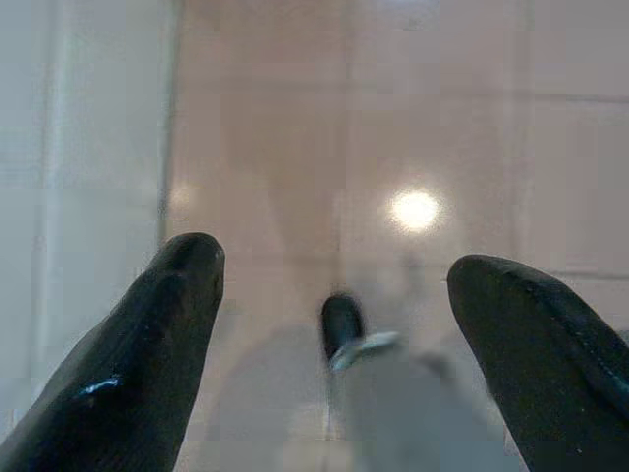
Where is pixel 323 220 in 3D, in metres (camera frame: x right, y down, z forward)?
(0.008, -0.023, 0.641)

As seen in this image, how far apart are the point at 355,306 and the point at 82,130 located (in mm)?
431

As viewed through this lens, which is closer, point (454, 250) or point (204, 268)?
point (204, 268)

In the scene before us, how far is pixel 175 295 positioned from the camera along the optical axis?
2.80 inches

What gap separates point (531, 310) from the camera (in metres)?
0.073

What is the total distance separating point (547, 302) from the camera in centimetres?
7.1

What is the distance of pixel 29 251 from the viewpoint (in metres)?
0.366

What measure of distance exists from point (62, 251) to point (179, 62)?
1.261 feet

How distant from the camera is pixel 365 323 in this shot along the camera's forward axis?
0.636 metres

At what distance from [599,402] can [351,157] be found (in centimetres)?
60.0

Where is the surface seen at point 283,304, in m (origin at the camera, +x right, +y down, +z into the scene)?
(-0.056, 0.109, 0.638)

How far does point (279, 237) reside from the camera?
0.641 m

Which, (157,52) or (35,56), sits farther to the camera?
(157,52)

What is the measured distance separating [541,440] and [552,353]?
16 mm

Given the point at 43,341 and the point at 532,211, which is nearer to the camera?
the point at 43,341

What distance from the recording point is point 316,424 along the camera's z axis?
630mm

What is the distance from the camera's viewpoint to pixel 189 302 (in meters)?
0.074

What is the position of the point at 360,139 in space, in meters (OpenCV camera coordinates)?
(0.065, -0.153, 0.642)

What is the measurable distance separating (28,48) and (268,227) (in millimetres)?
370

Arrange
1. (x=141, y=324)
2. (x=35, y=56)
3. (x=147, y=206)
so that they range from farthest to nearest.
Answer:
(x=147, y=206) → (x=35, y=56) → (x=141, y=324)

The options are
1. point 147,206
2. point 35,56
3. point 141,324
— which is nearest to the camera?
point 141,324

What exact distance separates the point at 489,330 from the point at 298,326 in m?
0.568

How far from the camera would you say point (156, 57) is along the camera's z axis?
0.604 meters
